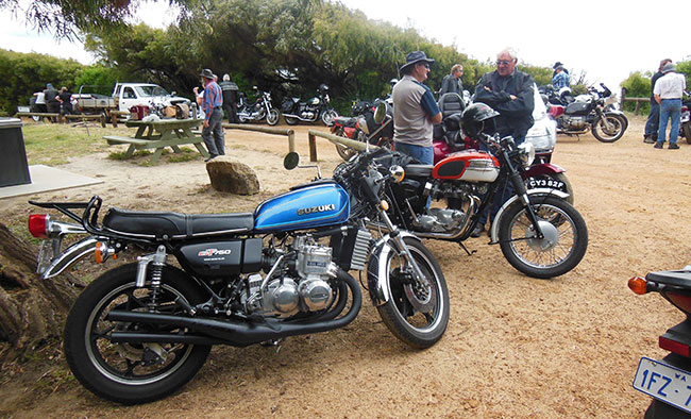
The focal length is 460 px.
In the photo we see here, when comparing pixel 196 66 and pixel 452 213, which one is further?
pixel 196 66

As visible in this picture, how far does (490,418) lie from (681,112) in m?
11.4

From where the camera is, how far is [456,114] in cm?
573

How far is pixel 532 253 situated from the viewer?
13.8 ft

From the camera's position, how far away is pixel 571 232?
382 centimetres

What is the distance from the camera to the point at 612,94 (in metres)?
11.6

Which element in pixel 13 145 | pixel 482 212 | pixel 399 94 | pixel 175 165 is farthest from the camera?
pixel 175 165

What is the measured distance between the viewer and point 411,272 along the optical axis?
9.44ft

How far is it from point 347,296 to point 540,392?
3.67ft

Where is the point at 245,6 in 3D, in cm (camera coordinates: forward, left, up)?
(1817, 393, 792)

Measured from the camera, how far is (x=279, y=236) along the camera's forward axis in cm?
259

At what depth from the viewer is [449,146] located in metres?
5.80

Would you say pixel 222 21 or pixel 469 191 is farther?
pixel 222 21

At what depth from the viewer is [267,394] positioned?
7.89 ft

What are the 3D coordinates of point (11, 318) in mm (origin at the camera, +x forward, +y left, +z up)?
(2578, 1856, -605)

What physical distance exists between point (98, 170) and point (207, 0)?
455 cm

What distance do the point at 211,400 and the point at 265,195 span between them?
4.15m

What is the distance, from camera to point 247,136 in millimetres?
14289

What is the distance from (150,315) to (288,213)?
0.86 m

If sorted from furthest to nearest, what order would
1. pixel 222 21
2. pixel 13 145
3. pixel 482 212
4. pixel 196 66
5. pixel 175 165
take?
pixel 196 66
pixel 222 21
pixel 175 165
pixel 13 145
pixel 482 212

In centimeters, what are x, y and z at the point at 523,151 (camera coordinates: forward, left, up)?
(395, -151, 49)

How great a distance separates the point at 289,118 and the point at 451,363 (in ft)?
52.3

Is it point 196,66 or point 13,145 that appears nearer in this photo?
point 13,145
